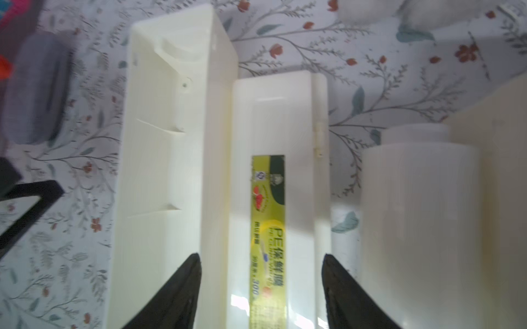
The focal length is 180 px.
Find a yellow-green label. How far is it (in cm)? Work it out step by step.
Pixel: (268, 300)
Opposite edges: (251, 242), (285, 242)
Span in the image = 285 − 251 = 34 px
Actual span ≈ 2.8 cm
Distance = focal length × actual span ÷ span in the image = 180 × 2.8 ÷ 34 = 14.8 cm
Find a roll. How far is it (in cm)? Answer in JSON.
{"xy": [420, 272], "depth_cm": 11.2}
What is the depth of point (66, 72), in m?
0.285
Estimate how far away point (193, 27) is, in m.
0.178
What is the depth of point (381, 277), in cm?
12.4
